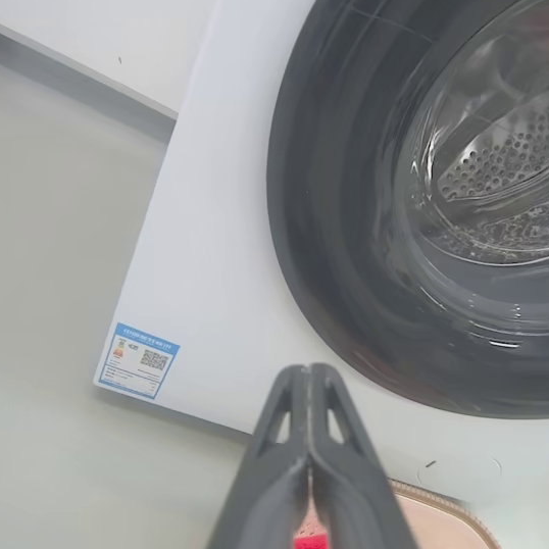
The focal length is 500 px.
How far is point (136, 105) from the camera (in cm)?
101.1
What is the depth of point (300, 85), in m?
0.329
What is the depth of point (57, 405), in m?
0.577
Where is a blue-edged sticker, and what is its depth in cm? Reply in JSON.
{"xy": [138, 359], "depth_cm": 55.6}
